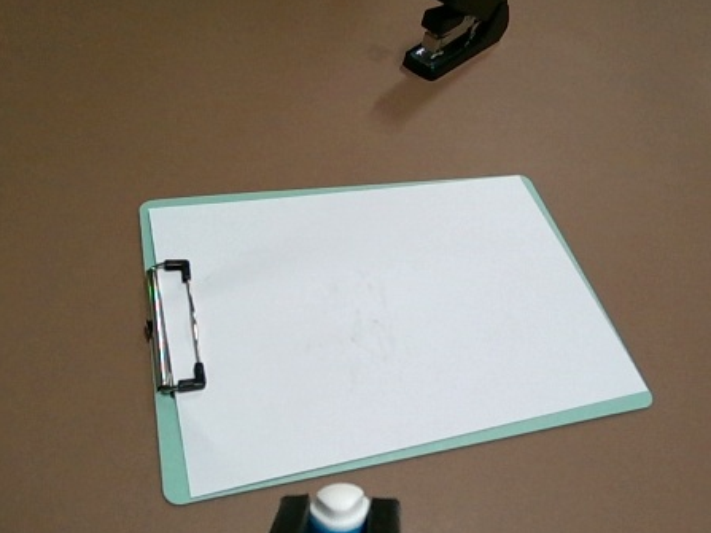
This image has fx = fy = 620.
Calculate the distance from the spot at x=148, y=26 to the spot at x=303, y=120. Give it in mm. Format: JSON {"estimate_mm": 182}
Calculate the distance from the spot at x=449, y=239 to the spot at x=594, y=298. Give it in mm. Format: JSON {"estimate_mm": 115}
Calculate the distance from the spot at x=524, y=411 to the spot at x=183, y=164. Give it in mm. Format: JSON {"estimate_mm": 304}
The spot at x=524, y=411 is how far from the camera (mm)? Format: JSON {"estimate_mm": 374}
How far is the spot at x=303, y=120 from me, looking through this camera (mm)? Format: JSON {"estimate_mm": 530}
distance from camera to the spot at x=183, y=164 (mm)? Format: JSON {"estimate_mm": 476}
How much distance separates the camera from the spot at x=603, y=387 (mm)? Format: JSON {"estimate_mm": 393}
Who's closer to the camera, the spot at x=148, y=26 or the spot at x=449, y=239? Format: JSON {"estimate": "spot at x=449, y=239"}
